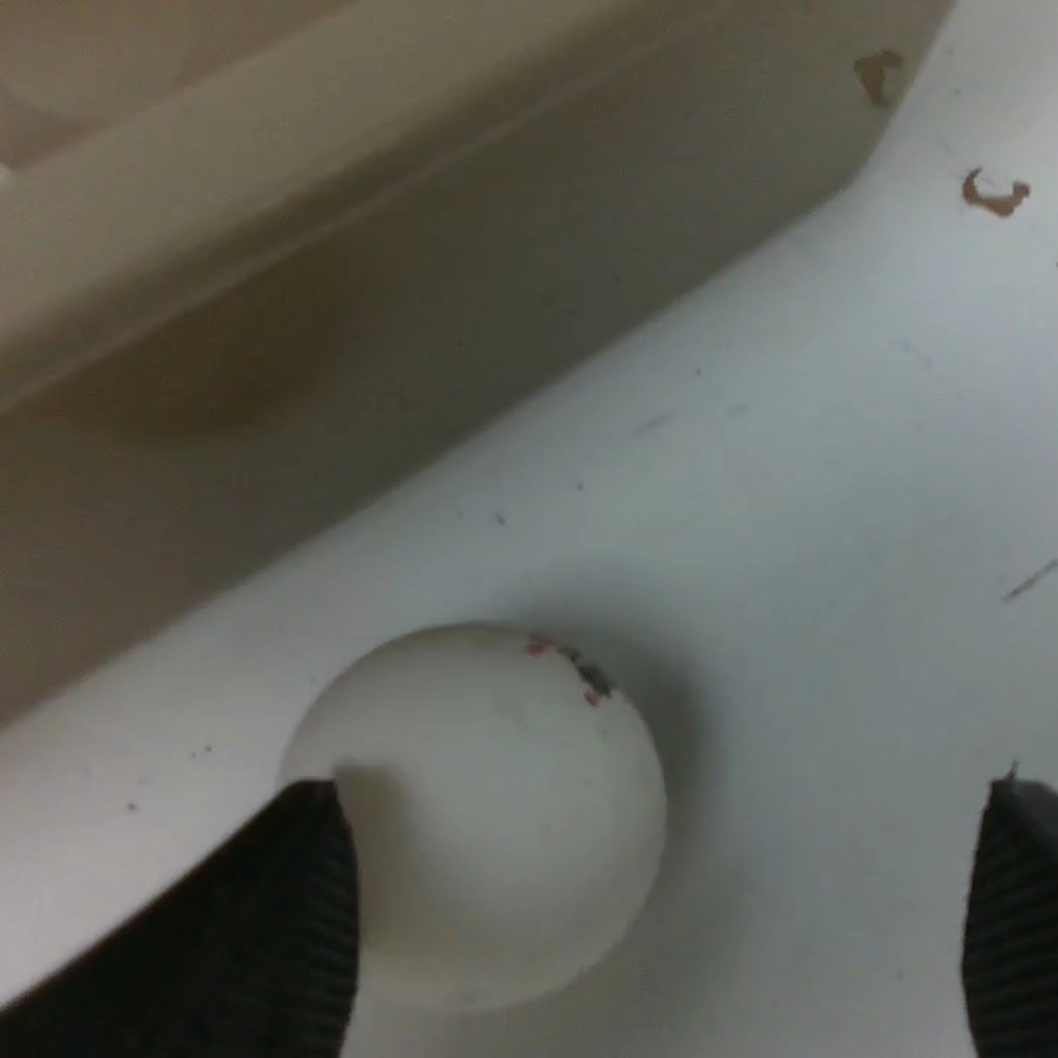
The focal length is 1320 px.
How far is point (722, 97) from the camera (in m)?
0.136
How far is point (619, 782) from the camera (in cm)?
12.9
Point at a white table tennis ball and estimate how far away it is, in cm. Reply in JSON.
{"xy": [476, 736], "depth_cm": 12.4}
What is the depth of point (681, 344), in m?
0.193
